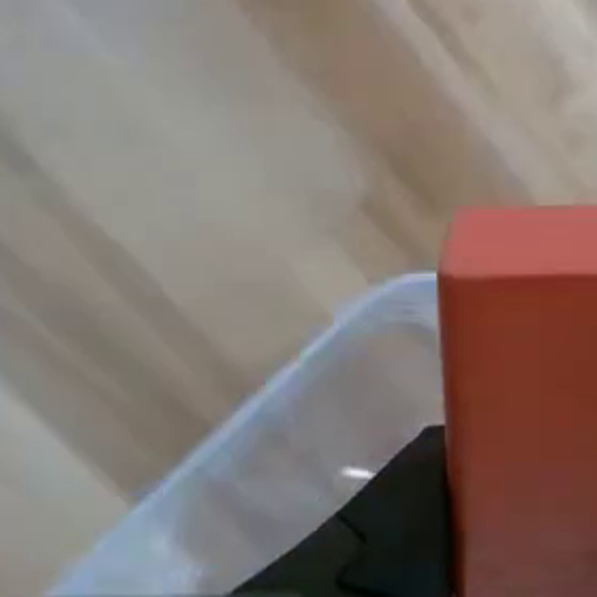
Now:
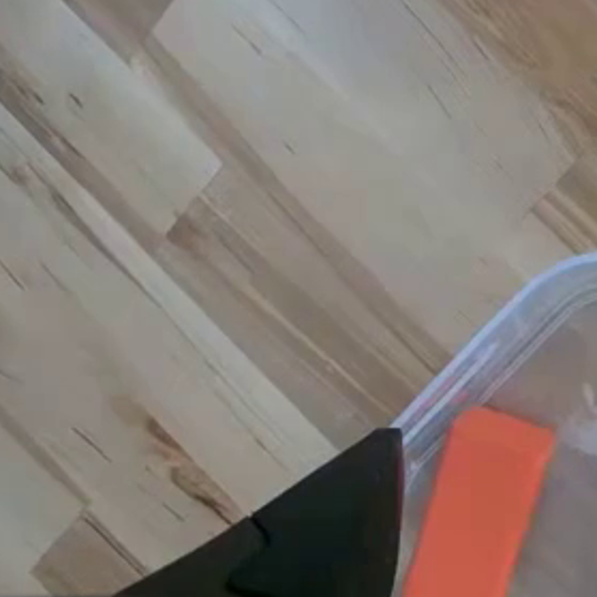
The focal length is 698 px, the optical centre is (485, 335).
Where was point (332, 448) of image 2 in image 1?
[89, 473]
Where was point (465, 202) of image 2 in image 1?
[261, 215]
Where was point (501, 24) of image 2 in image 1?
[308, 47]
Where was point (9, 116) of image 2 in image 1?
out of view
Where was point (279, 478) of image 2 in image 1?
[17, 509]
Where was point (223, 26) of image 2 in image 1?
out of view
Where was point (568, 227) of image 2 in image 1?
[364, 249]
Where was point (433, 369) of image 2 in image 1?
[220, 389]
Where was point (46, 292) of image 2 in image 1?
out of view
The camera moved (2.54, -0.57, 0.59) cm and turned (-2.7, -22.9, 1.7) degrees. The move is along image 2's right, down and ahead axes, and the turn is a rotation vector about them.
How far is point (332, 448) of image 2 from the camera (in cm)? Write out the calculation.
Match in image 1: (89, 473)
Lens distortion: small
With the camera's turn undone = (89, 473) rotated by (2.7, 22.9, -1.7) degrees = (408, 430)
Shift in x = 408 - 332 = 76 px
Pixels from centre = 408 - 485 = -77 px
Depth = (focal length * move right - pixels from centre * move ahead) / shift = (698 * 2.54 - (-77) * 0.59) / 76 = (1772.92 - (-45.43)) / 76 = 1818.35 / 76 = 23.9 cm
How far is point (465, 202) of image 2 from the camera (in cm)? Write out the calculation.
Match in image 1: (261, 215)
Lens distortion: small
With the camera's turn undone = (261, 215) rotated by (2.7, 22.9, -1.7) degrees = (543, 189)
Shift in x = 543 - 465 = 78 px
Pixels from centre = 543 - 485 = 58 px
Depth = (focal length * move right - pixels from centre * move ahead) / shift = (698 * 2.54 - 58 * 0.59) / 78 = (1772.92 - 34.22) / 78 = 1738.7 / 78 = 22.3 cm
